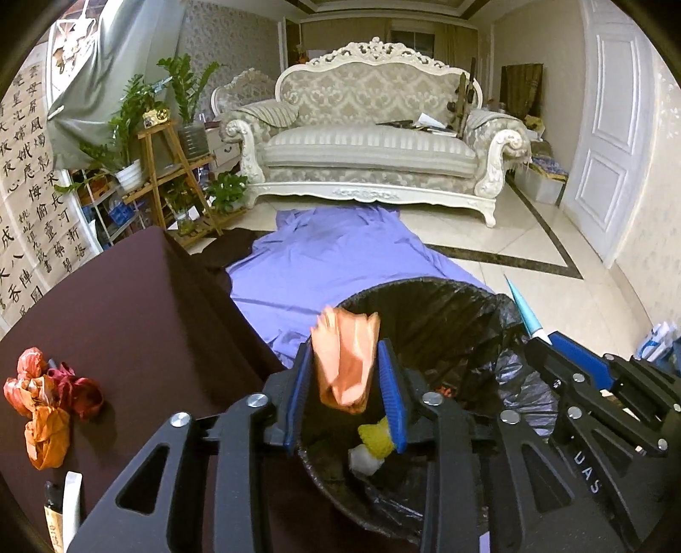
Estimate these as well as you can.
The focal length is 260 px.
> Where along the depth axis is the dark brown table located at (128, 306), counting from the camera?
18.5cm
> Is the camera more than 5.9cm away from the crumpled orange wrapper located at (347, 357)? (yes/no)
yes
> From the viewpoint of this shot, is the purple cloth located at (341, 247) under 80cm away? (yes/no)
no
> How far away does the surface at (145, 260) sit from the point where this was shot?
23.7cm
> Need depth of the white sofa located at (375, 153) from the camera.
126.5cm
